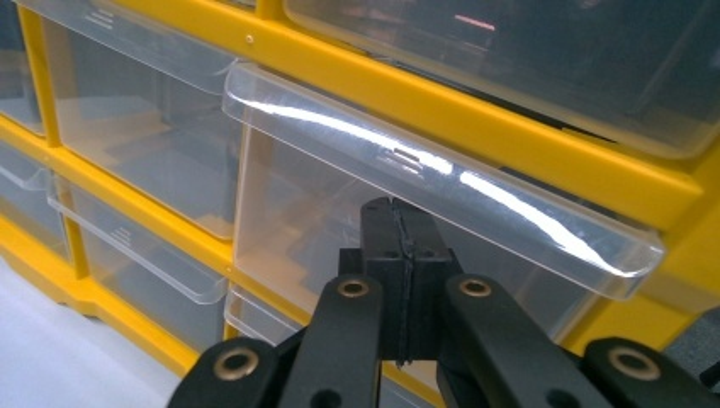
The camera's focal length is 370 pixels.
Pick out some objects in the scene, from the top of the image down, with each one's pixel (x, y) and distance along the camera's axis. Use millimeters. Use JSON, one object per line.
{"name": "clear plastic drawer", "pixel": [644, 75], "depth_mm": 79}
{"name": "clear plastic drawer", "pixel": [138, 99], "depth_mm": 150}
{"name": "clear plastic drawer", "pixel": [311, 160], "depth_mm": 123}
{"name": "clear plastic drawer", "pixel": [22, 181], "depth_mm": 194}
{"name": "yellow drawer cabinet", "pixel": [680, 199], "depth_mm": 79}
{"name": "clear plastic drawer", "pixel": [162, 281], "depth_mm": 196}

